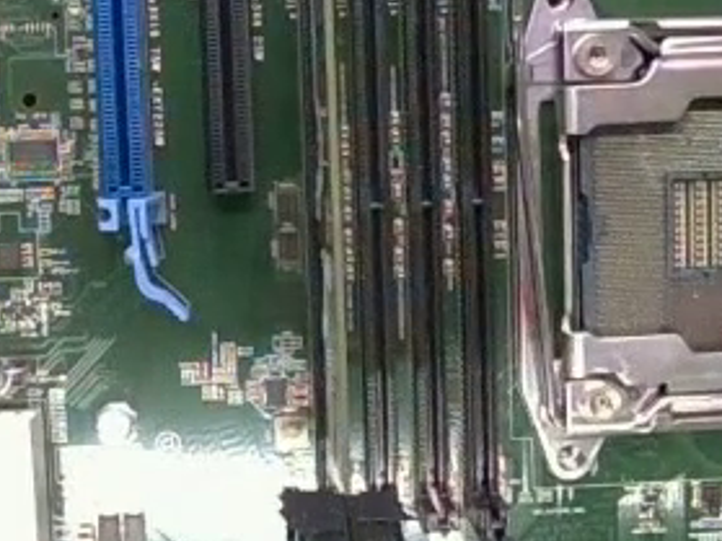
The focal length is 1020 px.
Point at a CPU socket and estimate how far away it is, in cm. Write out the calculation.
Position in the image: (705, 234)
Edges: (700, 22), (721, 428)
Size in the image = sqrt((721 - 700)^2 + (428 - 22)^2) = 407 px
Real size ≈ 8.3 cm
Depth = focal length * real size / size in the image = 1020 * 8.3 / 407 = 20.8 cm
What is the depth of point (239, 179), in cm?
20.3
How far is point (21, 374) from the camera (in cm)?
20.7
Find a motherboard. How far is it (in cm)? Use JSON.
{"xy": [492, 53], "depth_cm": 20.6}
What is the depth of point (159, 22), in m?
0.20
